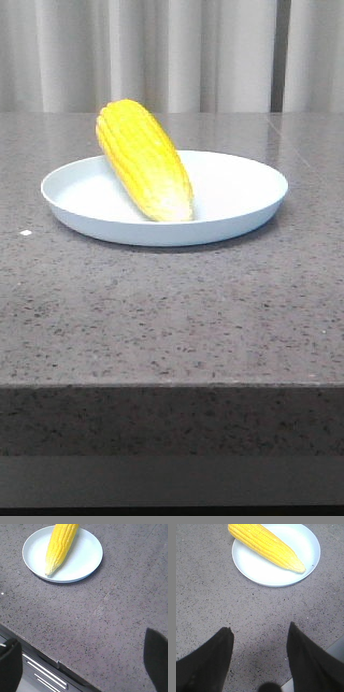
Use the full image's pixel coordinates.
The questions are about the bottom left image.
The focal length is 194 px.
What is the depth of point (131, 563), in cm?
46.5
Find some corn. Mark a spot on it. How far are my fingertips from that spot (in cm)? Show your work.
Where the fingertips would meet: pixel (85, 650), depth ≈ 11.7 cm
Corn: pixel (62, 539), depth ≈ 42.8 cm
Ahead = object depth - fingertip depth = 42.8 - 11.7 = 31.1 cm
Right of the fingertips ≈ -4.2 cm
Down from the fingertips ≈ -15.9 cm
Straight-line distance = √(ahead² + right² + down²) = √(31.1² + (-4.2)² + (-15.9)²) = 35.2 cm
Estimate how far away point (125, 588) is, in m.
0.42
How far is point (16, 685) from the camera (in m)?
0.11
